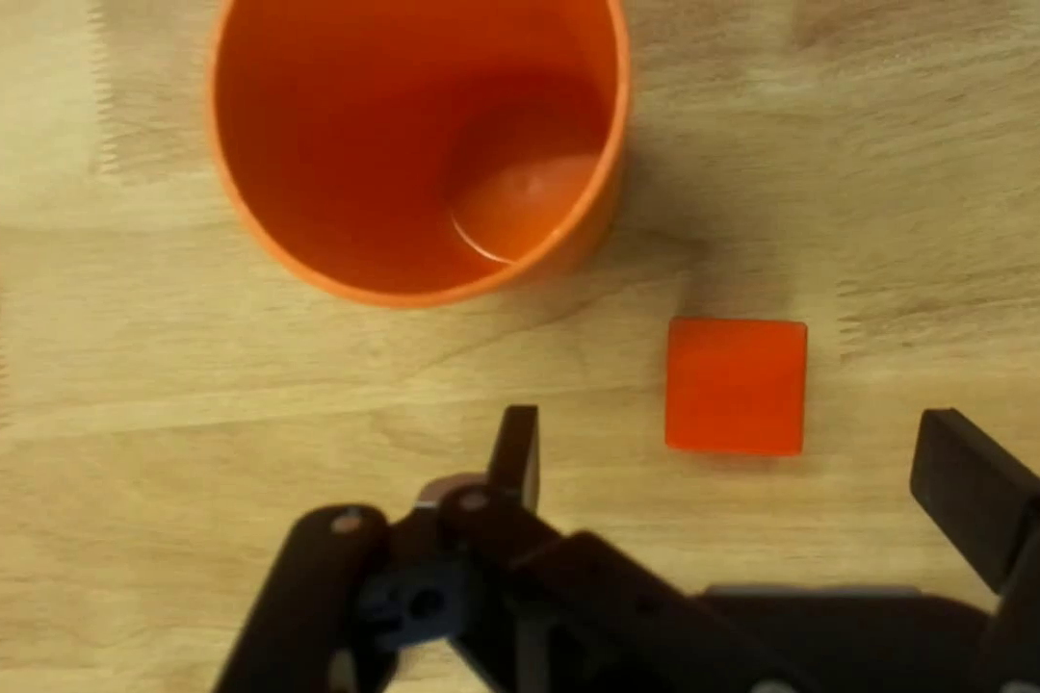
Input: Would a finger opening of 5.3cm be wide enough for the red-orange block located at [738, 359]? Write 1 for yes and 0 for no.
Output: 1
Input: Which way along the image's horizontal axis does the cup need to go to meet the red-orange block located at [738, 359]? Reply with left or right.
Output: Right
Input: From what you can see on screen, is the red-orange block located at [738, 359] up or down from the cup?
Output: Down
